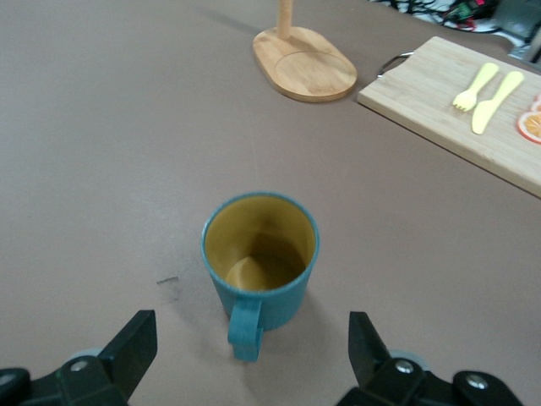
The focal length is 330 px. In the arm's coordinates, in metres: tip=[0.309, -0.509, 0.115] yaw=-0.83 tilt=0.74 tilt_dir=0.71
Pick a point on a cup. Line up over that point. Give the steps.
Cup: at (259, 240)
Going straight down, the gripper lands at: (258, 377)
Gap right in the picture ≈ 0.001 m
Gap up in the picture ≈ 0.108 m
Picture right, in the arm's axes = (cos(yaw), sin(yaw)) = (cos(-0.83), sin(-0.83)) = (0.675, -0.738)
Picture up, in the arm's axes = (-sin(yaw), cos(yaw)) = (0.738, 0.675)
Move = gap right * picture right + gap up * picture up = 0.001 * (0.675, -0.738) + 0.108 * (0.738, 0.675) = (0.080, 0.072) m
New position = tip + move = (0.309, -0.509) + (0.080, 0.072) = (0.389, -0.437) m
Distance to move = sqrt(0.080^2 + 0.072^2) = 0.108 m
Already lined up (within 0.02 m)? 0.108 >= 0.02, so no
